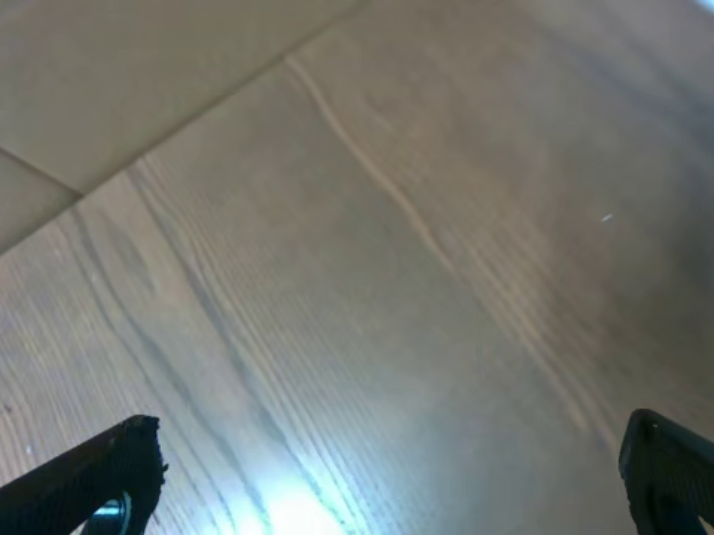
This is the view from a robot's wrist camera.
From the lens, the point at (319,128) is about forty-seven centimetres away.
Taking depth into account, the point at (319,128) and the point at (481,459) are thirty-three centimetres apart.
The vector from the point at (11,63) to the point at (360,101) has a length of twenty-eight centimetres.
